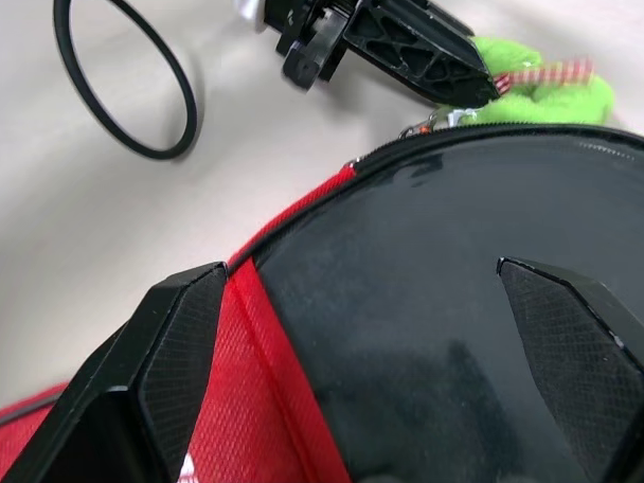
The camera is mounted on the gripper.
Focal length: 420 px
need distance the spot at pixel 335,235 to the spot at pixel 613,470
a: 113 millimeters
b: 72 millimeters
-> a
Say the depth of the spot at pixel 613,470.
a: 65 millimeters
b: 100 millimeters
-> a
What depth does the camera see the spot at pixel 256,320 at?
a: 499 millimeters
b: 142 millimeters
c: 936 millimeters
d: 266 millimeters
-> b
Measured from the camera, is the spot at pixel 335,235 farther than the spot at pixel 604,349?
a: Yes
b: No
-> a
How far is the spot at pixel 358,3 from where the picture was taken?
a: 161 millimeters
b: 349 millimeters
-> a
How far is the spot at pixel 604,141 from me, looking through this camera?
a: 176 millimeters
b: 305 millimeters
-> a
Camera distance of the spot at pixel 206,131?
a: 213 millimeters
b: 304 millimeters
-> a
